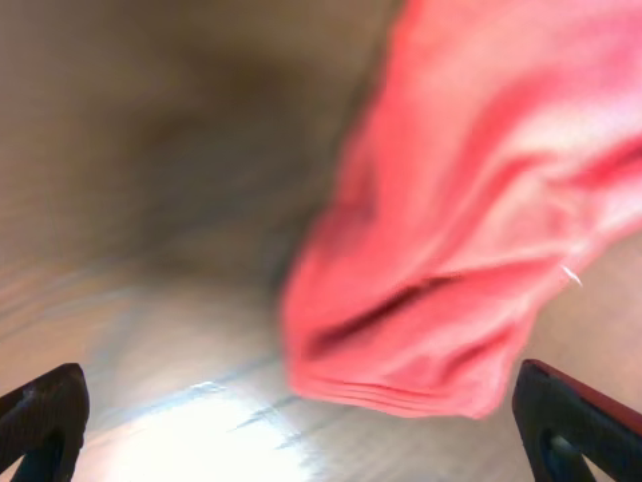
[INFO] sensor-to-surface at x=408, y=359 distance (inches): 7.9
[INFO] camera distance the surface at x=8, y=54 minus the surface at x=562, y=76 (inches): -1.9
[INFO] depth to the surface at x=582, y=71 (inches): 9.1
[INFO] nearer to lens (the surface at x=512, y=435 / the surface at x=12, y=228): surface at x=12, y=228
